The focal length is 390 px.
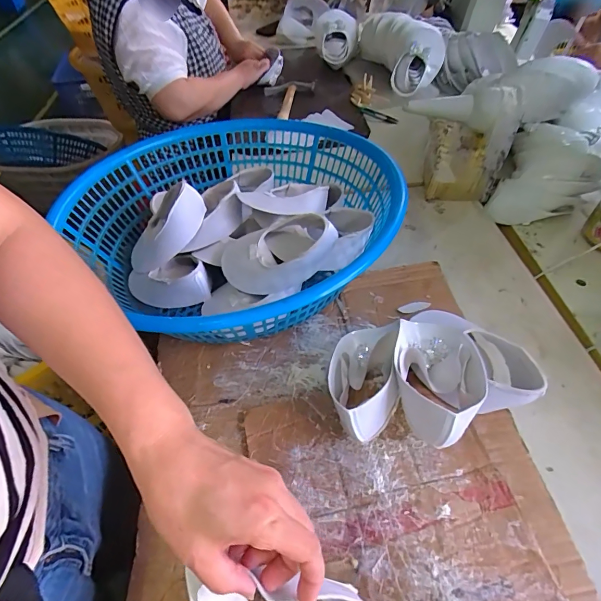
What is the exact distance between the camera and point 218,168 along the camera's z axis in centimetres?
78.8

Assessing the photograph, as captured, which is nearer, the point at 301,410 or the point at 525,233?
the point at 301,410

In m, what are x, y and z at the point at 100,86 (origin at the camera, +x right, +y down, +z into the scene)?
(-0.785, -0.840, 1.516)

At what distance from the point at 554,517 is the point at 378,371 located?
0.760 ft

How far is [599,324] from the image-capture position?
0.583 metres

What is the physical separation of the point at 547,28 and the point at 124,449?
1370 mm

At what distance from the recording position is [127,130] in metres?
1.621

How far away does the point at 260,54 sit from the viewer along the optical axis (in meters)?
1.098

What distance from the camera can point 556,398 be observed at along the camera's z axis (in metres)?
0.500

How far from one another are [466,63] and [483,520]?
1.080 meters

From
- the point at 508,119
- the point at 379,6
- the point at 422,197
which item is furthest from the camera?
the point at 379,6

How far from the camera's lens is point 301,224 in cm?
55.9

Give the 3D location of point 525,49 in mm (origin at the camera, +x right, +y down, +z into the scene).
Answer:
(644, -718, 1105)

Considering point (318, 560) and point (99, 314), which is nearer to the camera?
point (318, 560)

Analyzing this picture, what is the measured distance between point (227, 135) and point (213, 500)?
0.718 metres

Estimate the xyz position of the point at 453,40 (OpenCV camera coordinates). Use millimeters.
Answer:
(405, -687, 1019)

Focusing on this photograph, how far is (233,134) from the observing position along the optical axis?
775 millimetres

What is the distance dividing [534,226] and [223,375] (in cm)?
63.8

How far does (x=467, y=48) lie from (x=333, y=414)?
1039mm

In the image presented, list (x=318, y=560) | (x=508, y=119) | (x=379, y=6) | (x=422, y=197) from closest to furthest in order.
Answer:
(x=318, y=560) < (x=508, y=119) < (x=422, y=197) < (x=379, y=6)

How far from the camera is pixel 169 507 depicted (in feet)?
0.760

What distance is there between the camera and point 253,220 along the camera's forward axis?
2.162ft
